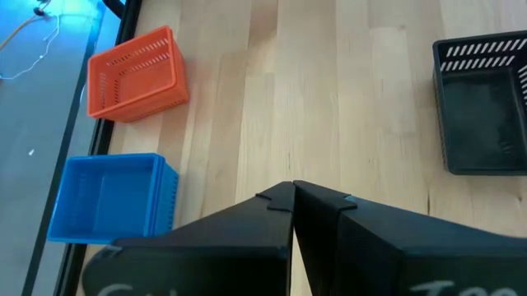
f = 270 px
> Before approaching the black basket located at (480, 71), how far must I move horizontally and vertically to be lined up?
Right 26.2 centimeters, up 3.6 centimeters
> Where does the blue basket located at (116, 196) sit relative to the end effector, in its frame, along all three axes?
Left 23.7 centimeters, down 14.8 centimeters, forward 25.6 centimeters
> What is the projected distance from the fingertips to the black basket located at (480, 71) along the approach direction?
25.4 centimeters
